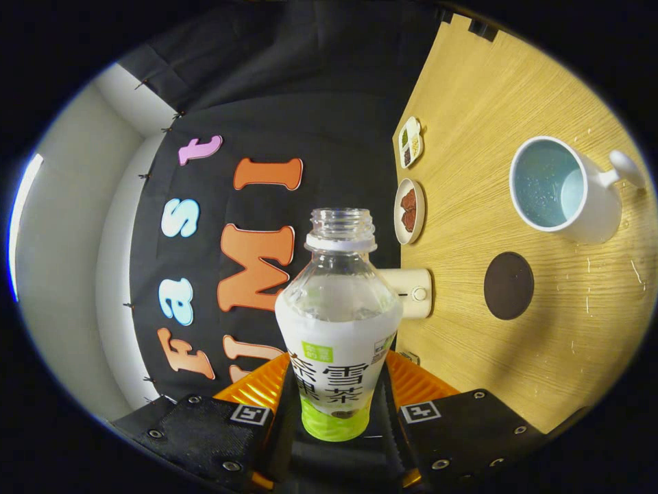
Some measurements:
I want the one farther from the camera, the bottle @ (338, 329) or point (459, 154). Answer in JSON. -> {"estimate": "point (459, 154)"}
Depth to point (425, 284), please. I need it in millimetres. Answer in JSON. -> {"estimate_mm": 433}
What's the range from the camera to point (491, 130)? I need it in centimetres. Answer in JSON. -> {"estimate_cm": 22.9}
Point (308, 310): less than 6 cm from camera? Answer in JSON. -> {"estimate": false}
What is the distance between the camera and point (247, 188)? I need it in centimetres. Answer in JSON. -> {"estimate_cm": 86.8}
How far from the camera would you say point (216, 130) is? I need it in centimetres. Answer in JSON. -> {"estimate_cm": 99.2}
